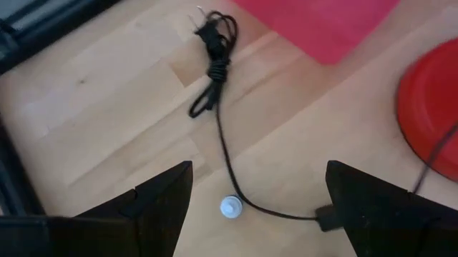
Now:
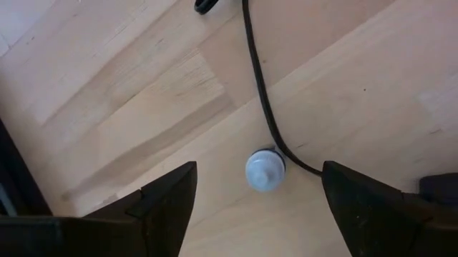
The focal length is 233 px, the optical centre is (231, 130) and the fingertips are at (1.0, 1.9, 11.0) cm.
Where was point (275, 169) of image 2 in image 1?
[237, 206]
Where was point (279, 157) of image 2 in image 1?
[239, 200]
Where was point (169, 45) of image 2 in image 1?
[171, 134]
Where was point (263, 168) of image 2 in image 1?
[230, 206]
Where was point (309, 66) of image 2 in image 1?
[254, 147]
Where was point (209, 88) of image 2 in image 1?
[195, 159]
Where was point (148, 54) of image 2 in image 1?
[156, 138]
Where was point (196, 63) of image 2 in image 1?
[187, 145]
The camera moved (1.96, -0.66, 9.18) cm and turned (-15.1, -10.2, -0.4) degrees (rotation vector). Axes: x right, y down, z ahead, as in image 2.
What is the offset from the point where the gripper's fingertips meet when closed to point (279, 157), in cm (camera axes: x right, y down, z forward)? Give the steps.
Same point in image 1: (239, 200)
Lens distortion: small, but the parallax is too slight for a reliable depth
Depth by eye ≈ 12.3 cm
Right of the camera = (x − centre x) × depth / focal length = (279 − 231) × 12.3 / 233 = 2.5 cm
Down from the camera = (y − centre y) × depth / focal length = (157 − 130) × 12.3 / 233 = 1.4 cm
Offset = (right, down, depth) − fingertips = (2.5, 1.4, 12.3) − (1.0, 1.9, 11.0) = (1.5, -0.5, 1.3) cm
Between the fingers? maybe
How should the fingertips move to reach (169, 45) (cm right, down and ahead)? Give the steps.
Same point in image 1: (171, 134)
Lens distortion: small
Corrected for the turn = (171, 134) rotated by (15.1, 10.2, 0.4) degrees = (213, 72)
Shift in x = 213 − 169 = 44 px
Pixels from centre = 213 − 231 = -18 px
Depth = (focal length × move right − pixels from centre × move ahead) / shift = (233 × 1.96 − (-18) × 9.18) / 44 = (456.68 − (-165.24)) / 44 = 621.92 / 44 = 14.1 cm
Right of the camera = (x − centre x) × depth / focal length = (169 − 231) × 14.1 / 233 = -3.8 cm
Down from the camera = (y − centre y) × depth / focal length = (45 − 130) × 14.1 / 233 = -5.1 cm
Offset = (right, down, depth) − fingertips = (-3.8, -5.1, 14.1) − (1.0, 1.9, 11.0) = (-4.8, -7.0, 3.1) cm
Between the fingers? no
